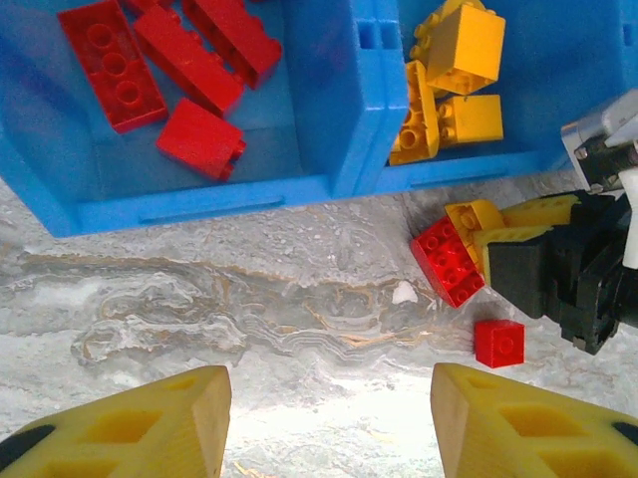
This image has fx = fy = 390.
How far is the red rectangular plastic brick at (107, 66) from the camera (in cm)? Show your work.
Actual size ≈ 3.1 cm
Opposite edges: (88, 76), (140, 52)
Size in pixels = √((140 - 88)² + (76 - 52)²) = 57 px
Distance from the camera = focal length × actual size / size in pixels = 390 × 3.1 / 57 = 21.2 cm
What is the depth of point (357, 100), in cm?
17.0
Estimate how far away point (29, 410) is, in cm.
23.2
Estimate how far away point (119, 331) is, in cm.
24.4
